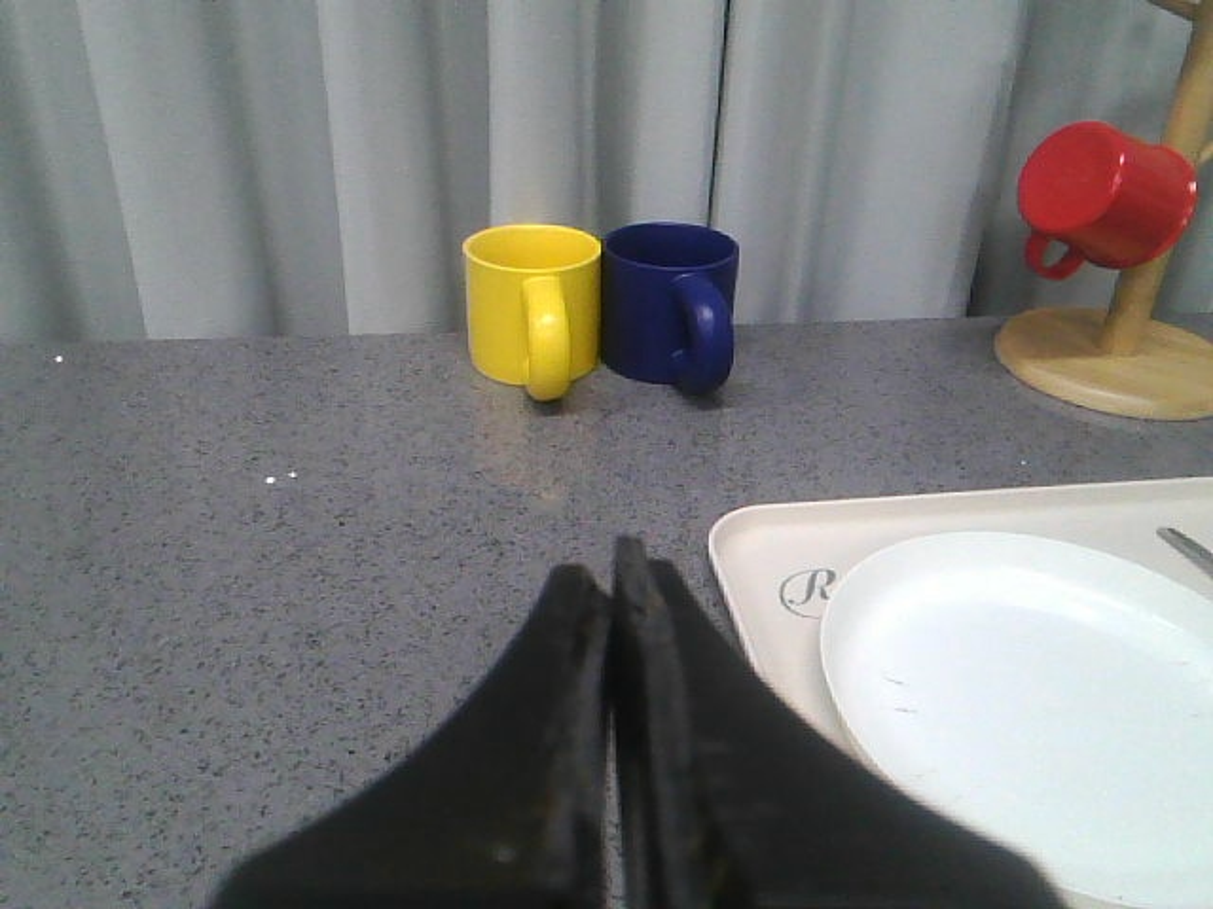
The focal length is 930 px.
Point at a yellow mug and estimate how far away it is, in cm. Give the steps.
Location: (533, 273)
Edge pixels: (469, 312), (597, 312)
Size in the image = 597 - 469 = 128 px
Physical size: about 8.3 cm
Distance = focal length * physical size / size in the image = 930 * 8.3 / 128 = 60.3 cm
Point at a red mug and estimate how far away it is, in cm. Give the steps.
Location: (1109, 194)
Edge pixels: (1098, 121), (1117, 268)
Size in the image = sqrt((1117 - 1098)^2 + (268 - 121)^2) = 148 px
Physical size: about 8.5 cm
Distance = focal length * physical size / size in the image = 930 * 8.5 / 148 = 53.4 cm
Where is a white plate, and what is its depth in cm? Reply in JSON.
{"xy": [1016, 677], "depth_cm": 38.1}
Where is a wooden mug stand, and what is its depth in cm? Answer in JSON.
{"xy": [1113, 360], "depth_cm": 61.7}
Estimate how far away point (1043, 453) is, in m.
0.538
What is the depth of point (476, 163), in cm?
63.3
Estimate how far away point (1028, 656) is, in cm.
39.2
